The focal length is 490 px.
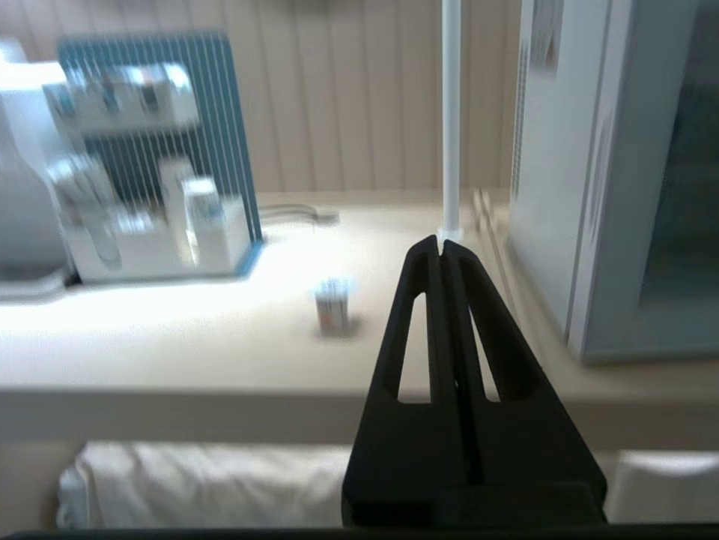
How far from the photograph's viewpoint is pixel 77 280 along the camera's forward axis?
3.031 feet

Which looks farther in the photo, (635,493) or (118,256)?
(118,256)

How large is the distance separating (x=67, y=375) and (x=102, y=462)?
36.6cm

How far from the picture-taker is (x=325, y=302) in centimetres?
68.5

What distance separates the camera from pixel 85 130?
0.837 m

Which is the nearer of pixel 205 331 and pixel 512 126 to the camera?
pixel 205 331

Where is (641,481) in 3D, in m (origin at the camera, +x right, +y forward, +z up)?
(0.457, 0.744, -0.343)

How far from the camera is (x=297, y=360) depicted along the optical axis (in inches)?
25.62

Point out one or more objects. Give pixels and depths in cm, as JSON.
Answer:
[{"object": "cup", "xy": [332, 304], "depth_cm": 68.3}, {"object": "white mini fridge", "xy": [555, 143], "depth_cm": 61.9}, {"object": "white pole", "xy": [451, 112], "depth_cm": 89.0}]

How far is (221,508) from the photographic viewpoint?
0.883 meters

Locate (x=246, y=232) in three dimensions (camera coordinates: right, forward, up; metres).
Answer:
(-0.216, 0.971, 0.072)

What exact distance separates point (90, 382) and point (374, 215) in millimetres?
658

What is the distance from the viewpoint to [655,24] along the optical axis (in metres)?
0.415

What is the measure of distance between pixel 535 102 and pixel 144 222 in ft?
2.223

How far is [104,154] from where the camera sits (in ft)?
3.103

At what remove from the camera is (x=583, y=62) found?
1.673 ft

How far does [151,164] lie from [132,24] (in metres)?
0.386
